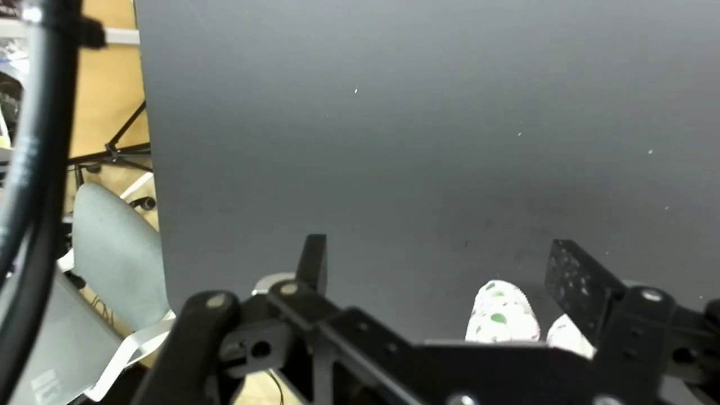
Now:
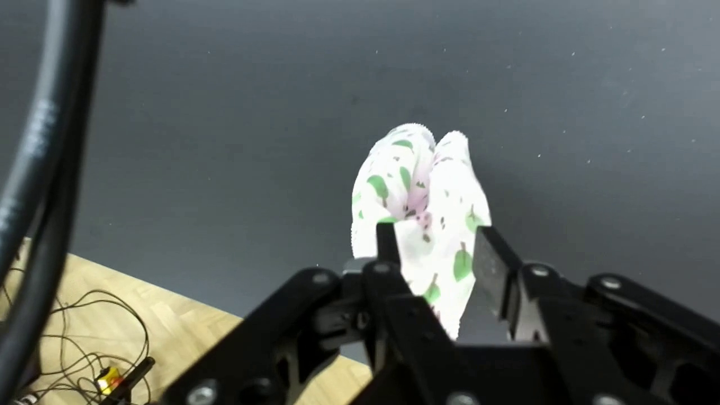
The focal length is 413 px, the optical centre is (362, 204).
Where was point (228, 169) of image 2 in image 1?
[364, 292]
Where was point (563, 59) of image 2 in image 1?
[660, 208]
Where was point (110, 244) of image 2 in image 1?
hidden
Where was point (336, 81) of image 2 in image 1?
[451, 227]
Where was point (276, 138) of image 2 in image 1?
[403, 269]
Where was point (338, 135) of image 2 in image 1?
[455, 268]
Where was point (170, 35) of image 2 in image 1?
[319, 196]
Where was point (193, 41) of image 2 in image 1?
[336, 200]
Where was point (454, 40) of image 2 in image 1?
[552, 195]
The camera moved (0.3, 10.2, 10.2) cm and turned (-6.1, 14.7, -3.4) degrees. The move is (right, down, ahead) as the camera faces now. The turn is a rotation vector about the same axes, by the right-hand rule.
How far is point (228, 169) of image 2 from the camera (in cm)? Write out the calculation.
In image 1: (364, 292)
Lens distortion: small
With the camera's turn undone = (364, 292) rotated by (6.1, -14.7, 3.4) degrees = (253, 246)
Parallax in y = 246 - 169 = 77 px
Pixels from centre = 246 - 204 = 42 px
Depth = (focal length * move down - pixels from centre * move ahead) / parallax = (413 * 10.2 - 42 * 10.2) / 77 = (4212.6 - 428.4) / 77 = 3784.2 / 77 = 49.1 cm
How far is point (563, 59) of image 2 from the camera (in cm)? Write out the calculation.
In image 1: (660, 208)
Lens distortion: small
With the camera's turn undone = (660, 208) rotated by (6.1, -14.7, 3.4) degrees = (523, 179)
Parallax in y = 179 - 59 = 120 px
Pixels from centre = 179 - 204 = -25 px
Depth = (focal length * move down - pixels from centre * move ahead) / parallax = (413 * 10.2 - (-25) * 10.2) / 120 = (4212.6 - (-255)) / 120 = 4467.6 / 120 = 37.2 cm
